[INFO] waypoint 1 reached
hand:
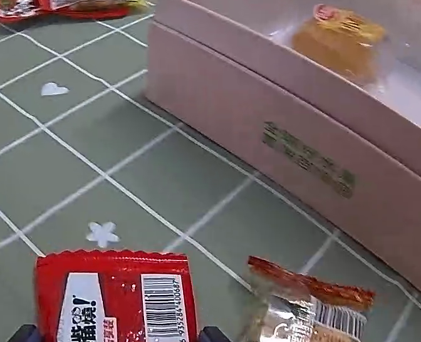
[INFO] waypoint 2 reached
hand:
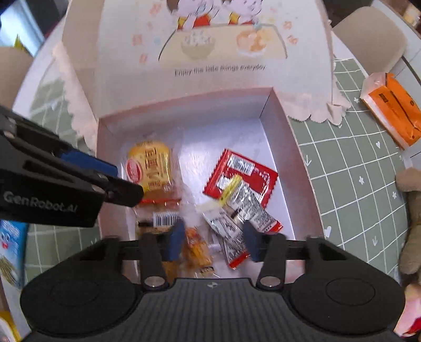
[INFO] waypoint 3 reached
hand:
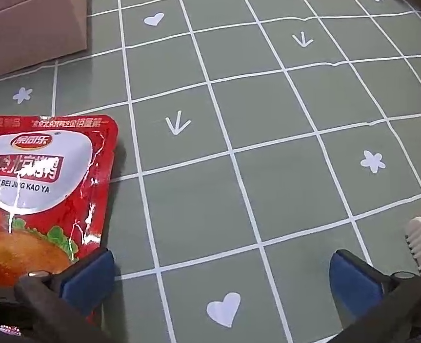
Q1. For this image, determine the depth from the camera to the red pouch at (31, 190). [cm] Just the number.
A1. 15.6

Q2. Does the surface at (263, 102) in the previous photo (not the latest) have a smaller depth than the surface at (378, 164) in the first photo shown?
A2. No.

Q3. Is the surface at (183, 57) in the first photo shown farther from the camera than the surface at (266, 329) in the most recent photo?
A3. Yes.

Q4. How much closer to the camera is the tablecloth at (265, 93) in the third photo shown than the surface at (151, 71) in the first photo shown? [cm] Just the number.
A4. 3.8

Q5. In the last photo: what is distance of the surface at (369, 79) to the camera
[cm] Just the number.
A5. 20.9

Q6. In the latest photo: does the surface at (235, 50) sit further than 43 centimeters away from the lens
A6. No.

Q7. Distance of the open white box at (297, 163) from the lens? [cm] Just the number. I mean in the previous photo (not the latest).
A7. 18.0

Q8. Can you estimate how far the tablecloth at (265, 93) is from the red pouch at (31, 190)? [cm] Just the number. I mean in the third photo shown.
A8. 13.6

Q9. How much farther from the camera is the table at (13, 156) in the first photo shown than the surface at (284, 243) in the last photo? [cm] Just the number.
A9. 5.4

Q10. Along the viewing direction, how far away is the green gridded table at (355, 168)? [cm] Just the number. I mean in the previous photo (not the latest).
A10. 24.7

